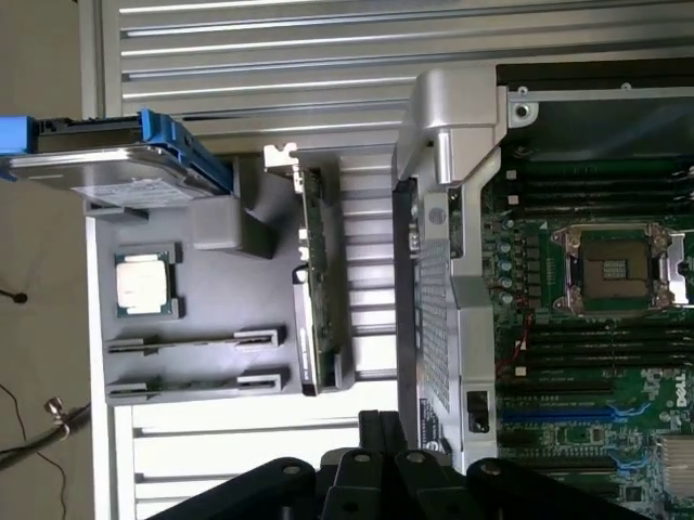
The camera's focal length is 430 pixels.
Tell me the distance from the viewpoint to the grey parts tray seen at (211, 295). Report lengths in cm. Roughly 36.4 cm
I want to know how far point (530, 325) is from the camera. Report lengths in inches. Roughly 13.9 in
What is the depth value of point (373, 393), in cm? Roughly 36.8 cm
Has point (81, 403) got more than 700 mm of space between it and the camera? Yes
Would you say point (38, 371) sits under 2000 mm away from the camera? Yes
